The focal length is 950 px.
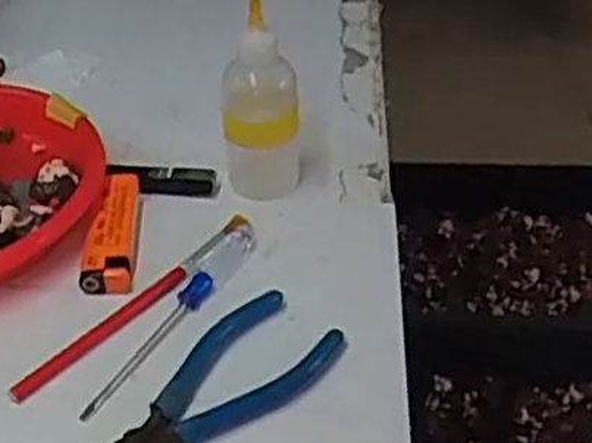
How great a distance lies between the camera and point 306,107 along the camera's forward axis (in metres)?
0.54

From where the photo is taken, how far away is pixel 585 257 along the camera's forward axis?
3.884ft

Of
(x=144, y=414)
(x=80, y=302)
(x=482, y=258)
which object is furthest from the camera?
(x=482, y=258)

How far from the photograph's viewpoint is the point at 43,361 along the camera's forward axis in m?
0.39

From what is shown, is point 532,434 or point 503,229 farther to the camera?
point 503,229

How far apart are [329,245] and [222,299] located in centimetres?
6.0

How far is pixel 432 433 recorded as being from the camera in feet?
3.13

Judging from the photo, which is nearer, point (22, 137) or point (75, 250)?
point (75, 250)

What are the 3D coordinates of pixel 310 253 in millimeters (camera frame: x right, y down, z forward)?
(7, 15, 451)

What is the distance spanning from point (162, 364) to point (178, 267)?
0.05 metres

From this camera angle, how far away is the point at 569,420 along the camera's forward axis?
0.97m

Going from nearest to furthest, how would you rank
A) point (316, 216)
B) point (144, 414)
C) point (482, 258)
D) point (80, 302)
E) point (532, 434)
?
point (144, 414) → point (80, 302) → point (316, 216) → point (532, 434) → point (482, 258)

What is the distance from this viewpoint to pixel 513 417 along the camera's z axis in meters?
0.99

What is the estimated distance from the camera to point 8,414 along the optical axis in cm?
37.0

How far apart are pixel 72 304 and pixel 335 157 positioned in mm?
170

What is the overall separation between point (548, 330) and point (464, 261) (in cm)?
19.9

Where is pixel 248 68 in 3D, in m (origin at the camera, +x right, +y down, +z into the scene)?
(-0.023, -0.073, 0.456)

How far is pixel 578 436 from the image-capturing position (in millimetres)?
949

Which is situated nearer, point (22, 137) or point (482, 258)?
point (22, 137)

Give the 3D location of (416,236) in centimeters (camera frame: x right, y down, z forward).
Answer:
(14.6, 1.9, 117.9)

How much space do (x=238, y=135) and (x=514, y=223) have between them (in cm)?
80.8

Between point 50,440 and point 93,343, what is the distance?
2.12 inches

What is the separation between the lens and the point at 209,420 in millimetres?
358
